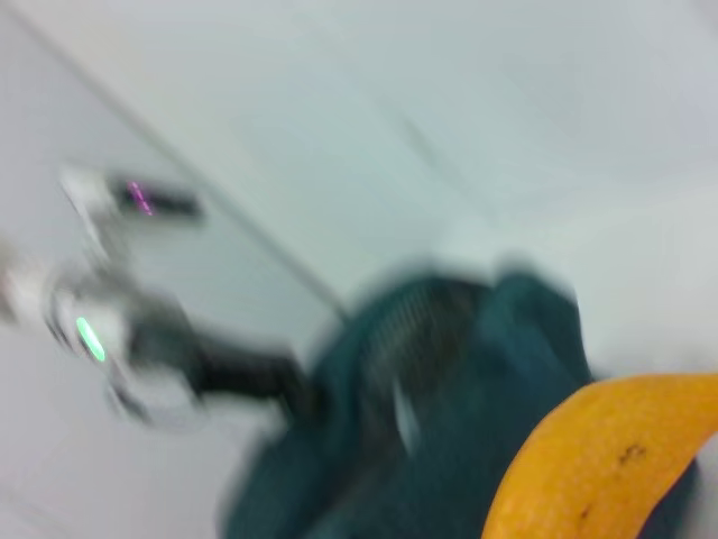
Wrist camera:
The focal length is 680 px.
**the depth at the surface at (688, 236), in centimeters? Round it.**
59 cm.

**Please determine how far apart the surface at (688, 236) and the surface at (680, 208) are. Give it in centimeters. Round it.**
Close to 3 cm.

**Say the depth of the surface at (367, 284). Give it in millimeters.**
Its depth is about 1318 mm.

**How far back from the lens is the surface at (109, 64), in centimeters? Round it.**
Somewhere near 121 cm.

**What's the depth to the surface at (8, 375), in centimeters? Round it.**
139 cm from the camera.

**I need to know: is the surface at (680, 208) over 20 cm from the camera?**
Yes

